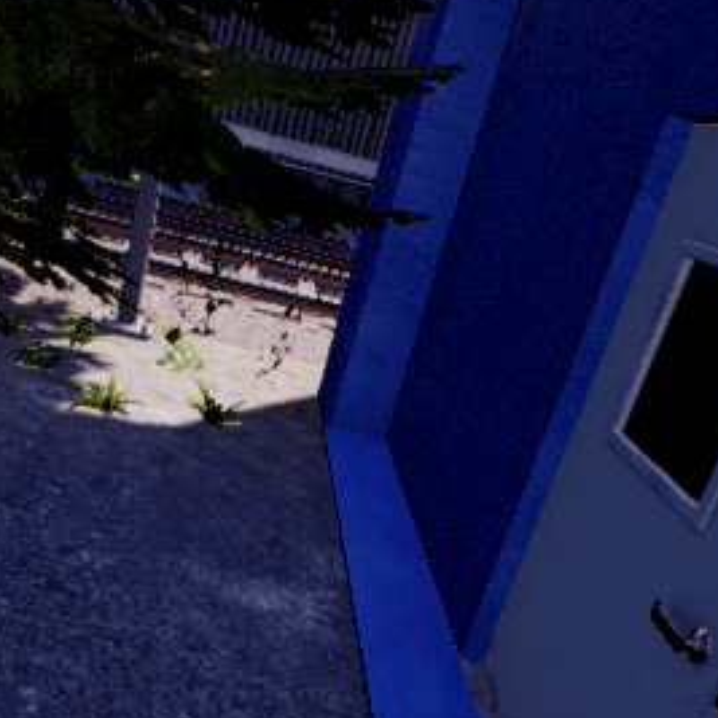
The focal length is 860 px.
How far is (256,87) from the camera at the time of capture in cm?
352

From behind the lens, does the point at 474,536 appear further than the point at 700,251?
Yes

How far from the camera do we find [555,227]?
4.37m

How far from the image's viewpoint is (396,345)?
6.75 metres

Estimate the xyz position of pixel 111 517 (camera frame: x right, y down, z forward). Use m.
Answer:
(-1.36, 0.88, 4.55)

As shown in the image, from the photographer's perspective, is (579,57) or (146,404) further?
(146,404)

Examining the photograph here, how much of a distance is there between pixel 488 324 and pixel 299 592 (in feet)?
6.10

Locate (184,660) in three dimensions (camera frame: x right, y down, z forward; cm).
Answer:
(-75, 130, 351)

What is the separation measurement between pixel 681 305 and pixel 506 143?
2.61 meters

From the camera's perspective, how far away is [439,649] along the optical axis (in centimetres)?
410

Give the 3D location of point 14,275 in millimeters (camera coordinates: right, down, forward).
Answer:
(-3508, -804, 8651)

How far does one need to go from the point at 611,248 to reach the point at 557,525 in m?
1.15

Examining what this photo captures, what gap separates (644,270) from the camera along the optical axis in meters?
3.58

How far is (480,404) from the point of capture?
478cm

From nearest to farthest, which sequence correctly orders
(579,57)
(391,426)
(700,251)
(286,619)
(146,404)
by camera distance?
(700,251)
(286,619)
(579,57)
(146,404)
(391,426)

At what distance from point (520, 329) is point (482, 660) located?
165 centimetres

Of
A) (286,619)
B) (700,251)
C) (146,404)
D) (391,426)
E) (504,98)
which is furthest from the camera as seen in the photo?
(391,426)

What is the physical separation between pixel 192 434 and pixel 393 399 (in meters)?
1.68

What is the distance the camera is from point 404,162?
6412mm

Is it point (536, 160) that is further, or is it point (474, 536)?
point (536, 160)

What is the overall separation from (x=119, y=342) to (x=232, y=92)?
187 inches

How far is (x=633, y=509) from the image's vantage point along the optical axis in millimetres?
3124

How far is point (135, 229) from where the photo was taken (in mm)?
7860
